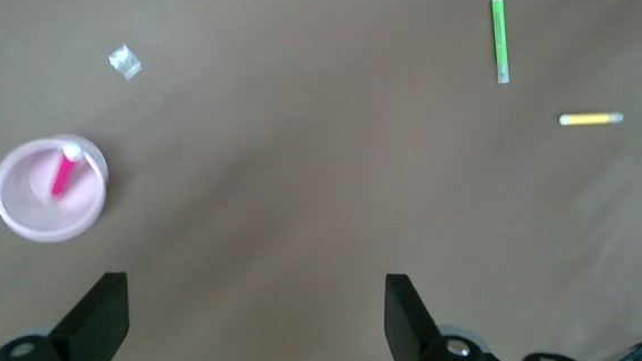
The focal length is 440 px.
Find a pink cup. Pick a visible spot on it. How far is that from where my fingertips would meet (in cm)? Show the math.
Where the fingertips would meet: at (258, 281), depth ≈ 16.4 cm
Pink cup: at (16, 222), depth ≈ 38.6 cm
Forward = object depth - fingertip depth = 38.6 - 16.4 = 22.2 cm
Right of the fingertips ≈ -23.0 cm
Down from the fingertips ≈ 3.2 cm
Straight-line distance = √(forward² + right² + down²) = √(22.2² + (-23.0)² + 3.2²) = 32.1 cm
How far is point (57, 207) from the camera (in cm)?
46.7
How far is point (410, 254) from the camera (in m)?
0.629
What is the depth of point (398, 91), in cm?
61.6
